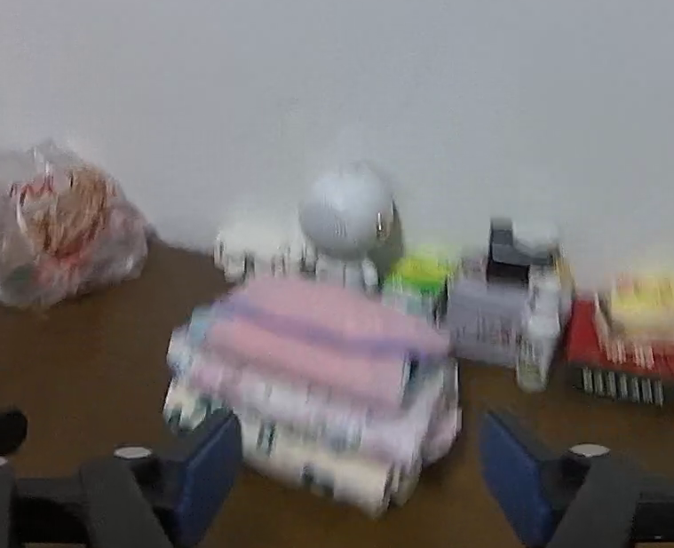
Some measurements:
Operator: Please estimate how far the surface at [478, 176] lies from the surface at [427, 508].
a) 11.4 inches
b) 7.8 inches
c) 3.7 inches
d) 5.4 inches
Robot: a
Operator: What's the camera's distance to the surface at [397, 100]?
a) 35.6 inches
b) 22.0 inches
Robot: b
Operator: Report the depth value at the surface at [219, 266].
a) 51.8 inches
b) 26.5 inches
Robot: b
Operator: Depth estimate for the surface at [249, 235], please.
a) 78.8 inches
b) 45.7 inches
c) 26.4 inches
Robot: c
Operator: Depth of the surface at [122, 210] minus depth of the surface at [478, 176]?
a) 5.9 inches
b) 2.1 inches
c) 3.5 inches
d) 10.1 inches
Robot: a
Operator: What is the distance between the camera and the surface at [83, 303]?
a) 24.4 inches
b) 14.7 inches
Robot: a
